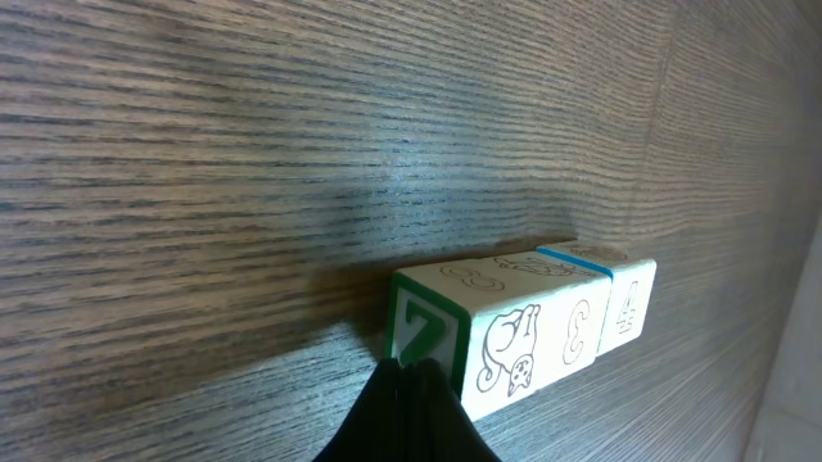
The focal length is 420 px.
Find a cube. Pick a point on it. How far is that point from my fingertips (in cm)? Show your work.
Where the fingertips would meet: pixel (409, 379), depth: about 9.5 cm
Cube: pixel (501, 315), depth: about 9.2 cm
Forward = object depth - fingertip depth = 9.2 - 9.5 = -0.3 cm
Right of the fingertips: about 2.0 cm
Down from the fingertips: about -1.5 cm
Straight-line distance = sqrt(forward^2 + right^2 + down^2) = sqrt((-0.3)^2 + 2.0^2 + (-1.5)^2) = 2.5 cm
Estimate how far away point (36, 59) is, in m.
0.061
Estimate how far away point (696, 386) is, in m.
0.326
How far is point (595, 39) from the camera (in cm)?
14.3
